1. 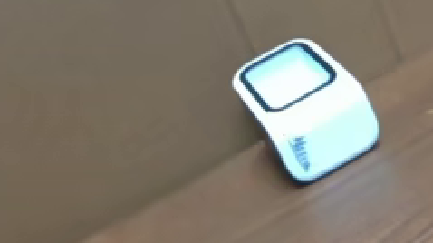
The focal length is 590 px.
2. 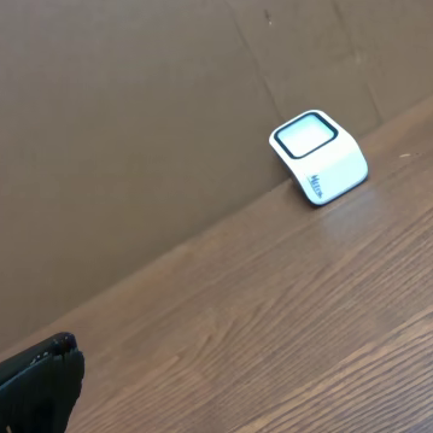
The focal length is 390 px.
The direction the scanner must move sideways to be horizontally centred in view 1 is left.
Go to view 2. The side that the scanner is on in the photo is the right.
